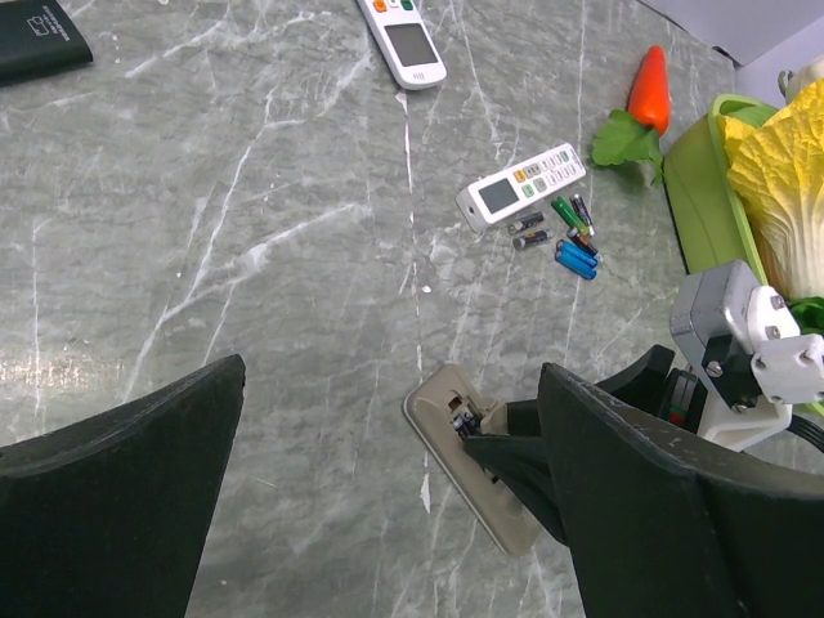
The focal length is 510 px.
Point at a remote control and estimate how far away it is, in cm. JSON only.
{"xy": [498, 196], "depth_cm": 40.2}
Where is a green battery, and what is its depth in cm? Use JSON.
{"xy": [561, 206], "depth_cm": 45.7}
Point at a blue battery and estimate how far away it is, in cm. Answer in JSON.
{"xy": [564, 258], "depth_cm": 44.1}
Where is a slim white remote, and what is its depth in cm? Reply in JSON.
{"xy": [395, 25], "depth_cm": 39.4}
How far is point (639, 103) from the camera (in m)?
0.54
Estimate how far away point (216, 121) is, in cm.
31.9
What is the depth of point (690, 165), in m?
0.53
